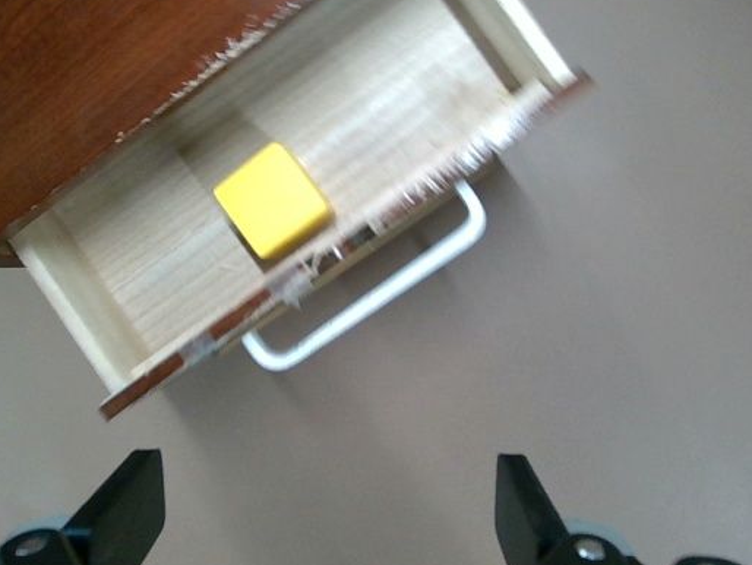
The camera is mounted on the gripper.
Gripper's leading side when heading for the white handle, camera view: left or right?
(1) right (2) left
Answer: (2) left
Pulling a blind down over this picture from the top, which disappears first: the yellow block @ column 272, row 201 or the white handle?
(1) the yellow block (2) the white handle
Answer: (1) the yellow block
